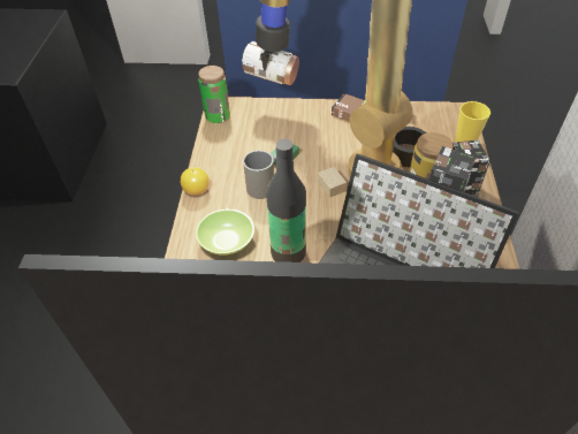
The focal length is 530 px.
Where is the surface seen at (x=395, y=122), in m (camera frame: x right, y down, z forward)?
(0.230, -0.203, 1.139)

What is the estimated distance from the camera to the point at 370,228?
3.615ft

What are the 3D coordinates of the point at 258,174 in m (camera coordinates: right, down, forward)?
(-0.067, -0.096, 1.193)

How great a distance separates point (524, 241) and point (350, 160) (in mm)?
857

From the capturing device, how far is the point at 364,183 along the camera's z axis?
1.069 meters

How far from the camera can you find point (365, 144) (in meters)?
1.184

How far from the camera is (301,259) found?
1122 millimetres

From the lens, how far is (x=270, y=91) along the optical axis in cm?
192.0

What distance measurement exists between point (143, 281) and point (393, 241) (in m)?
0.609

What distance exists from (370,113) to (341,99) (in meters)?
0.355

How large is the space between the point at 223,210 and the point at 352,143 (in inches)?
15.99

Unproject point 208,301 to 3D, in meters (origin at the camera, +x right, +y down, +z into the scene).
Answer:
(-0.095, 0.100, 0.637)

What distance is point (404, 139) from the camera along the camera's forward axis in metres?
1.362

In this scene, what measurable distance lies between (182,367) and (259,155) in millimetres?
594

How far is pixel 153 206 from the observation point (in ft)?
7.317

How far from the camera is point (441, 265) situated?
3.453 ft

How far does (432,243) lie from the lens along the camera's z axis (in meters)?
1.045

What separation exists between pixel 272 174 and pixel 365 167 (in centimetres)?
25.2
